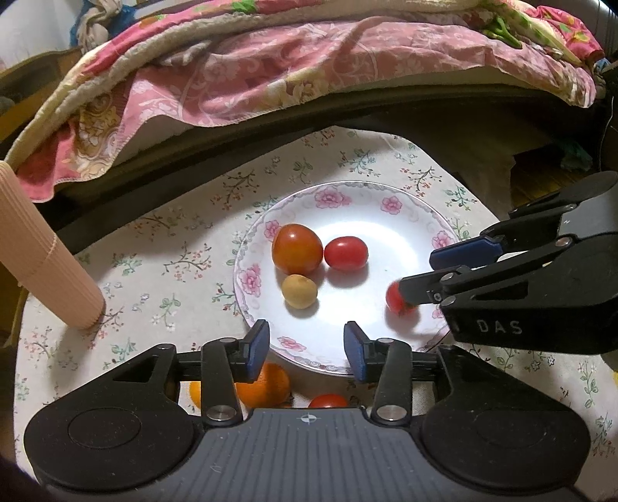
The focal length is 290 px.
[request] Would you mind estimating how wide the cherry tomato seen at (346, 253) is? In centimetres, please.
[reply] 3.5 cm.
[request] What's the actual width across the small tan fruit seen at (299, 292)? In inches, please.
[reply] 1.1 in.
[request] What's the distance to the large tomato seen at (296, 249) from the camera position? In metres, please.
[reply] 0.219 m.
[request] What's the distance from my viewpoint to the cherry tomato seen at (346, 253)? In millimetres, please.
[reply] 220 mm.
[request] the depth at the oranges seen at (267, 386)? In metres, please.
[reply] 0.167 m.
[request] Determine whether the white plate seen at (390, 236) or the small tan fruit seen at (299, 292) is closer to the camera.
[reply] The small tan fruit.
